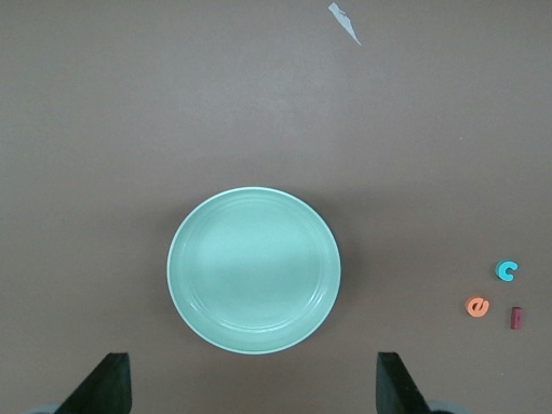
Distance (point <325, 118>, point <41, 68>) (inches): 12.7
sensor-to-point <128, 173> distance (inches): 19.1
measured depth of point <41, 68> (inches): 18.3
distance from camera to point <325, 118> (inches): 18.7
point <476, 348> → point <169, 411> length (inches): 15.7
